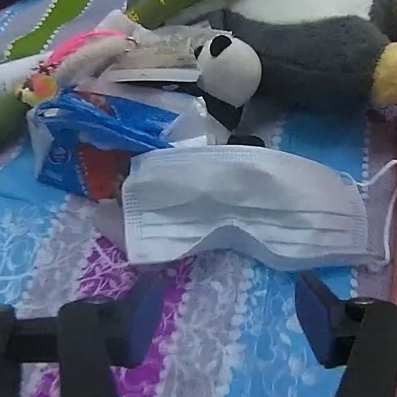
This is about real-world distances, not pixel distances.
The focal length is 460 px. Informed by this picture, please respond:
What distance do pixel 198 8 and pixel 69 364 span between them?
1.229 feet

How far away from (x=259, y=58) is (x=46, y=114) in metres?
0.175

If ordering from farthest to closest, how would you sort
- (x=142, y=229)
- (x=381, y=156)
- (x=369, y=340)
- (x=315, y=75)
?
(x=381, y=156)
(x=315, y=75)
(x=142, y=229)
(x=369, y=340)

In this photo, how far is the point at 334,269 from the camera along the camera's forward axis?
29.2cm

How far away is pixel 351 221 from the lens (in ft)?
0.967

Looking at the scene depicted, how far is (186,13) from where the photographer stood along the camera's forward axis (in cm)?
38.8

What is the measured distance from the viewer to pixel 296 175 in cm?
29.1

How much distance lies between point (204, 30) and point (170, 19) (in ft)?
0.118

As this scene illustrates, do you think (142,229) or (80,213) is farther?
(80,213)

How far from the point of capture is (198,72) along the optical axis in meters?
0.325

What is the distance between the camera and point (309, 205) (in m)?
0.288

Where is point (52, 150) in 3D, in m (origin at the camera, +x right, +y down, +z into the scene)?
(-0.119, -0.038, 0.355)

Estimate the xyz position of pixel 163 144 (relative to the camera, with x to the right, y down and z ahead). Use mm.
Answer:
(-23, -36, 305)

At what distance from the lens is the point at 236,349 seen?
26.4 centimetres

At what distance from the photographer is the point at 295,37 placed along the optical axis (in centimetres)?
33.5

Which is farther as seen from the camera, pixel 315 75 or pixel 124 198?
pixel 315 75

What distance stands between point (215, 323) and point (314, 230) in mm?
87
